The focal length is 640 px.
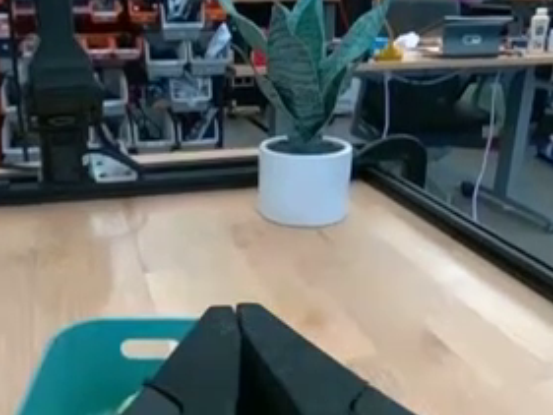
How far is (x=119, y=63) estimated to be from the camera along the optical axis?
7.390 ft

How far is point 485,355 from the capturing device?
1.482 feet

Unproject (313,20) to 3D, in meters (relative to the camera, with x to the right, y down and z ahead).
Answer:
(0.033, -0.177, 0.621)

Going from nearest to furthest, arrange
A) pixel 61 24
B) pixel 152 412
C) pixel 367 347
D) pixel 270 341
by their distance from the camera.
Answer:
pixel 152 412
pixel 270 341
pixel 367 347
pixel 61 24

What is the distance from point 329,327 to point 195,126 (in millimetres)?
2009

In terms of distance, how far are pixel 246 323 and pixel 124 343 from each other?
0.277m

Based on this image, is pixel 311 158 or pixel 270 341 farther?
pixel 311 158

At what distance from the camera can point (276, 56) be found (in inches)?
24.15

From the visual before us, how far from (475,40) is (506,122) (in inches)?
27.32

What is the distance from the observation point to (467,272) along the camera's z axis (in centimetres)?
57.6

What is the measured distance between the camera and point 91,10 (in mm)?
2146

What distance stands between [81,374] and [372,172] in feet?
1.737

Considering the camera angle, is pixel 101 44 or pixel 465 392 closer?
pixel 465 392

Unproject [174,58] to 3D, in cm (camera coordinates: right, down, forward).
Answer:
(-37.5, -54.0, 227.9)

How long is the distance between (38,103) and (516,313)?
1.654ft

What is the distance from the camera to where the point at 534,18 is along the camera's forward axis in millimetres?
2995

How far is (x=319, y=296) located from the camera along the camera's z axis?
1.717 ft

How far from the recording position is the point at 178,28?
7.290ft

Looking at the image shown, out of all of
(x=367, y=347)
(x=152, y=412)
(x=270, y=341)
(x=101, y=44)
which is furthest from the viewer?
(x=101, y=44)

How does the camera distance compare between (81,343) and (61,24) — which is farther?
(61,24)

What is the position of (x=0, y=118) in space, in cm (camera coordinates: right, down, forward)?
(-110.6, -35.8, 242.0)

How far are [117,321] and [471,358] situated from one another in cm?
24.0

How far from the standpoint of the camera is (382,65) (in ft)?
8.328
